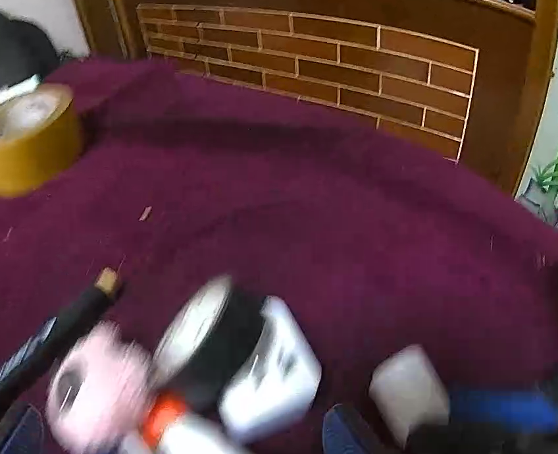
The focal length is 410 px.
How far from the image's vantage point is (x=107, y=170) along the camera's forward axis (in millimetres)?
311

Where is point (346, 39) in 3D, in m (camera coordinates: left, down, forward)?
(-0.162, -0.404, 0.801)

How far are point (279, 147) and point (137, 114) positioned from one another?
154mm

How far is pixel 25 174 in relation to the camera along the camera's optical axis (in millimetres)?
296

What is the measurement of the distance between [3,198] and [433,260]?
0.34 meters

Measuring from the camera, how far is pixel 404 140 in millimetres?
324

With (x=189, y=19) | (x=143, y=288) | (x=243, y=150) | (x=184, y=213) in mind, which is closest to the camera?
(x=143, y=288)

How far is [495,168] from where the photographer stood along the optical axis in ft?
2.67

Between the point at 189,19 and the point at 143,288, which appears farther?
the point at 189,19

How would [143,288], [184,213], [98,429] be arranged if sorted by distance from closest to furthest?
[98,429]
[143,288]
[184,213]

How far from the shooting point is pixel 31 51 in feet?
3.75

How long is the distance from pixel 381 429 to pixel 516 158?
0.82 meters

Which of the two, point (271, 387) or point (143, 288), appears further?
point (143, 288)

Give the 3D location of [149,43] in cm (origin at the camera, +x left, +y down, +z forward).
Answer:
(38.2, -61.5, 117.9)

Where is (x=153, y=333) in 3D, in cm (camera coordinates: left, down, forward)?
(6.5, 5.5, 19.9)

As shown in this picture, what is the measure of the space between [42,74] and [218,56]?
2.195 feet

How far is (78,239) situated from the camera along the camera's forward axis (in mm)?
252

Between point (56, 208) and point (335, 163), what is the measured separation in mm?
217

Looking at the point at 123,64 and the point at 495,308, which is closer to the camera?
the point at 495,308

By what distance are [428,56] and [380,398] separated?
2.507 ft

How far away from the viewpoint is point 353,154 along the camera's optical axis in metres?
0.31

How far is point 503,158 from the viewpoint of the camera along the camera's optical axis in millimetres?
790

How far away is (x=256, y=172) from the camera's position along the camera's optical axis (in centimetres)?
30.0
